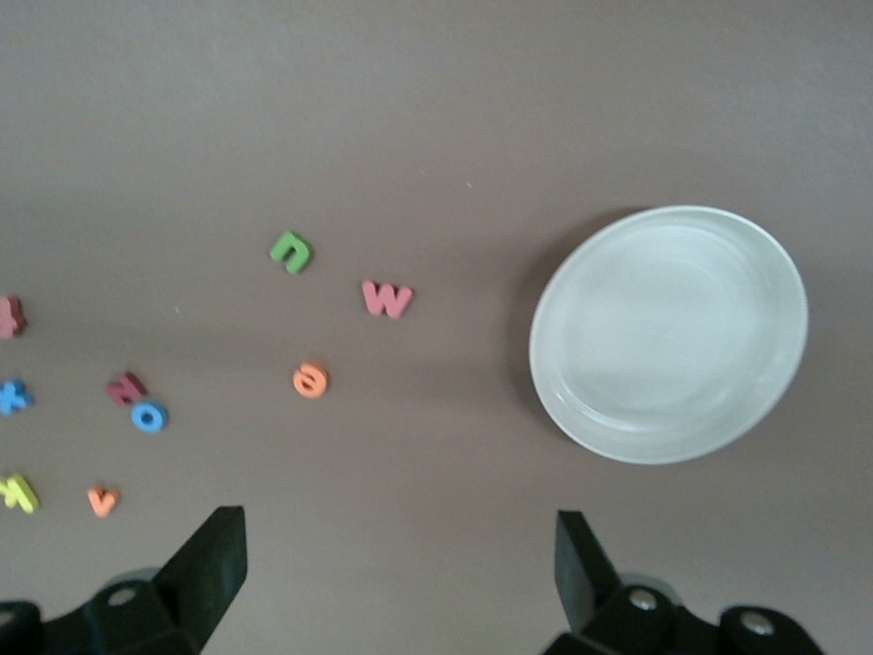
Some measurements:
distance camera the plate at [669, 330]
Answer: 39.8 cm
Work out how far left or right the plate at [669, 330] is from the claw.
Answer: right 18.6 cm
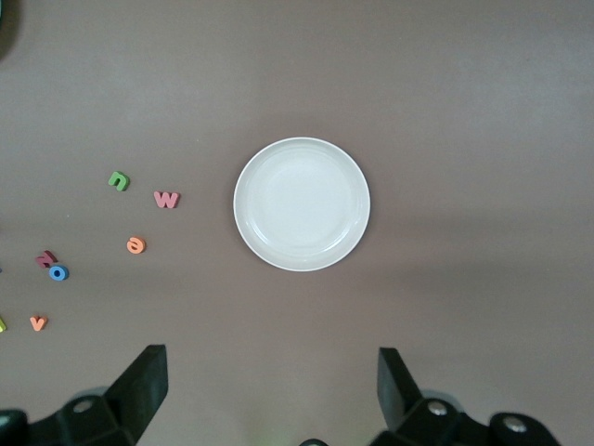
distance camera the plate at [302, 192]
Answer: 53.9 cm
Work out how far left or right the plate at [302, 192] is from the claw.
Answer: right 1.9 cm
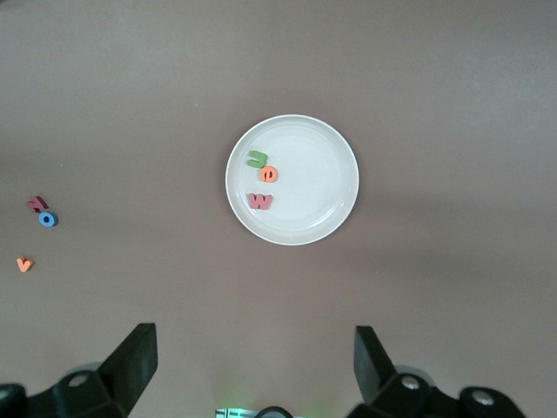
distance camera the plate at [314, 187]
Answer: 52.3 cm
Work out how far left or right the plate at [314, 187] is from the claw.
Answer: right 6.7 cm
